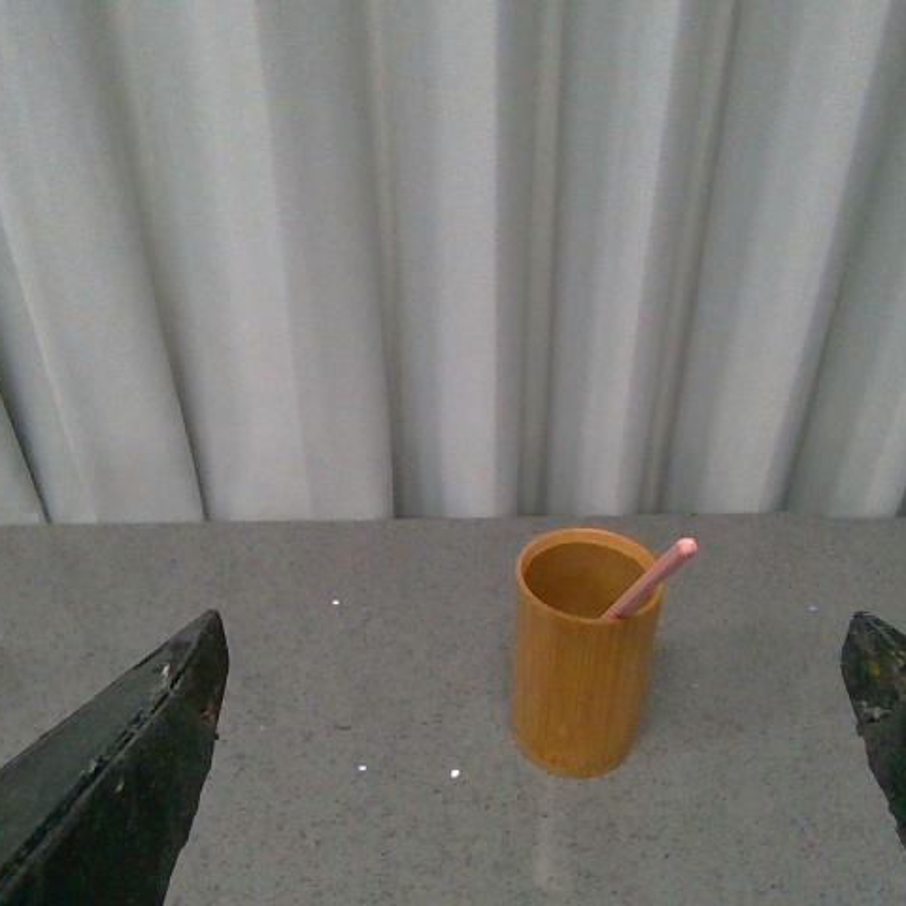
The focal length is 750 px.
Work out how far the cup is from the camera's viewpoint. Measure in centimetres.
about 40.4 centimetres
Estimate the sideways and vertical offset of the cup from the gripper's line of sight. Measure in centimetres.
right: 5.7 centimetres / down: 23.3 centimetres
